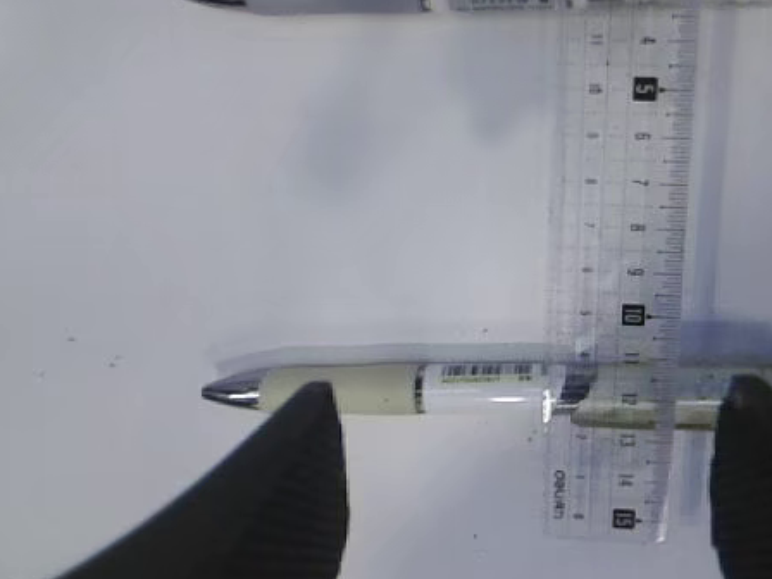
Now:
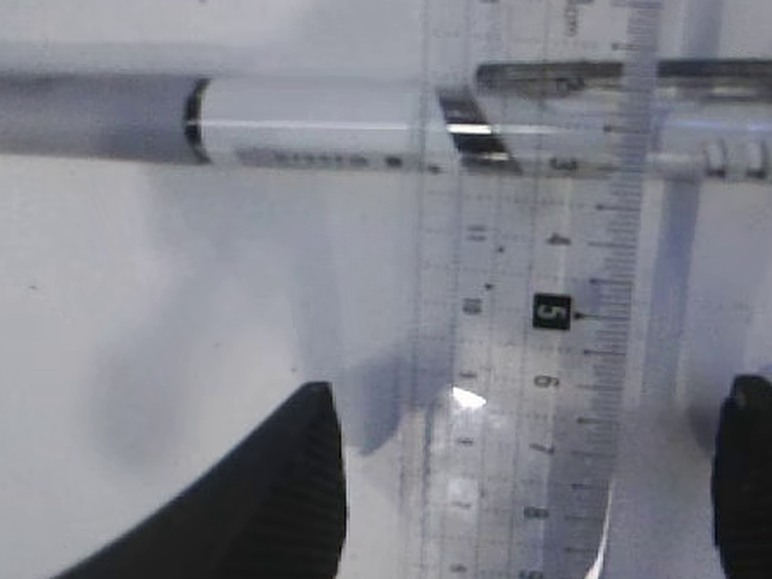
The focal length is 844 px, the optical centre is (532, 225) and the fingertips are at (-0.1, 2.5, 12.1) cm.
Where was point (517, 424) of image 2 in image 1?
[624, 167]
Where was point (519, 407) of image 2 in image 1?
[625, 155]
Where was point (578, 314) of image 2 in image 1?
[661, 89]
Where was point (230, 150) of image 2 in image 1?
out of view
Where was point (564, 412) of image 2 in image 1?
[654, 157]
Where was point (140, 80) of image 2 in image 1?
out of view
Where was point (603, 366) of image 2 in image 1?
[679, 123]
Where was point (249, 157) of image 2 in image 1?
[455, 3]
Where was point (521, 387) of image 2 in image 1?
[626, 141]
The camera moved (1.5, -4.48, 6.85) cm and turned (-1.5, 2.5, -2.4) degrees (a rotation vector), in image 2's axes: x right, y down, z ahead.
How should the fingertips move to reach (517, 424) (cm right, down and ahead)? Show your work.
Same point in image 1: (624, 167)
Lens distortion: small
Without the rotation = (624, 167) rotated by (1.5, -2.5, 2.4) degrees = (590, 148)
Disparity in y = 148 - 424 = -276 px
Pixels from centre = 148 - 225 = -77 px
Depth = (focal length · move down - pixels from centre · move ahead) / disparity = (844 · (-4.48) - (-77) · 6.85) / (-276) = (-3781.12 - (-527.45)) / (-276) = -3253.67 / (-276) = 11.8 cm
Right of the camera = (x - centre x) · depth / focal length = (517 - 532) · 11.8 / 844 = -0.2 cm
Down from the camera = (y - centre y) · depth / focal length = (424 - 225) · 11.8 / 844 = 2.8 cm
Offset = (right, down, depth) - fingertips = (-0.2, 2.8, 11.8) - (-0.1, 2.5, 12.1) = (-0.1, 0.3, -0.3) cm
Would the fingertips close on that exact spot? yes
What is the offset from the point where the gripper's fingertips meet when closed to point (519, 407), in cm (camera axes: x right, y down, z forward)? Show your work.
Same point in image 1: (625, 155)
Lens distortion: small
Without the rotation = (625, 155) rotated by (1.5, -2.5, 2.4) degrees = (591, 136)
Disparity in y = 136 - 407 = -271 px
Pixels from centre = 136 - 225 = -89 px
Depth = (focal length · move down - pixels from centre · move ahead) / disparity = (844 · (-4.48) - (-89) · 6.85) / (-271) = (-3781.12 - (-609.65)) / (-271) = -3171.47 / (-271) = 11.7 cm
Right of the camera = (x - centre x) · depth / focal length = (519 - 532) · 11.7 / 844 = -0.2 cm
Down from the camera = (y - centre y) · depth / focal length = (407 - 225) · 11.7 / 844 = 2.5 cm
Offset = (right, down, depth) - fingertips = (-0.2, 2.5, 11.7) - (-0.1, 2.5, 12.1) = (-0.1, 0.0, -0.4) cm
Would the fingertips close on that exact spot? yes
